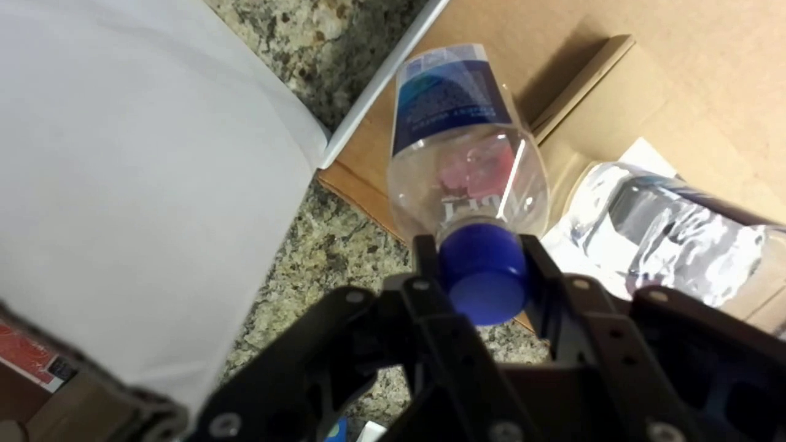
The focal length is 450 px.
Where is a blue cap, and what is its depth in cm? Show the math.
Pixel: (481, 255)
Endpoints: (478, 224), (489, 325)
Size in the image = sqrt((489 - 478)^2 + (325 - 224)^2) = 102 px
Actual size: about 3.4 cm
Distance from the camera = focal length * actual size / size in the image = 450 * 3.4 / 102 = 15.0 cm
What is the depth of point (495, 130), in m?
0.18
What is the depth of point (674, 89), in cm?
26.7
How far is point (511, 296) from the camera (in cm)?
14.6
